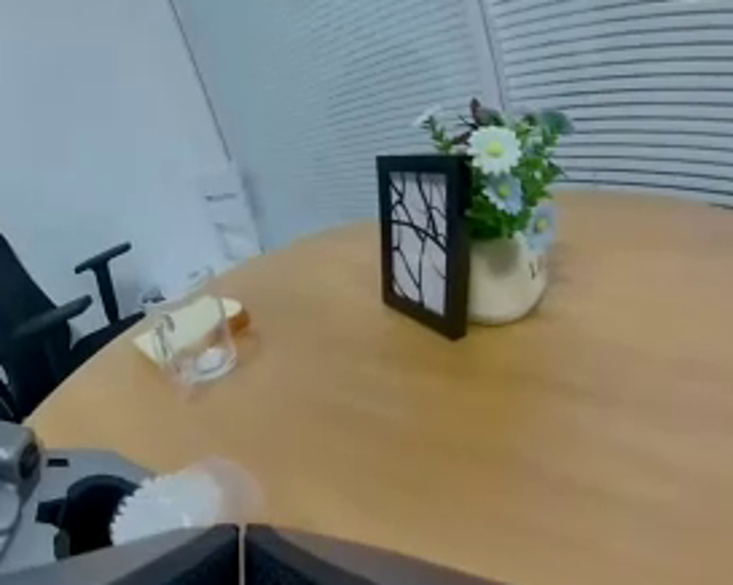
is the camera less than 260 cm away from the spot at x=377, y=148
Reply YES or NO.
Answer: YES
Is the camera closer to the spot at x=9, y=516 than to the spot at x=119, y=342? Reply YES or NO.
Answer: YES
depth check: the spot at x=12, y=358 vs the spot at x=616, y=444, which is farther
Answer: spot at x=12, y=358
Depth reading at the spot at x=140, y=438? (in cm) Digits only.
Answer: 31.1
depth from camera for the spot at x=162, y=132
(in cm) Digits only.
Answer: 151.4
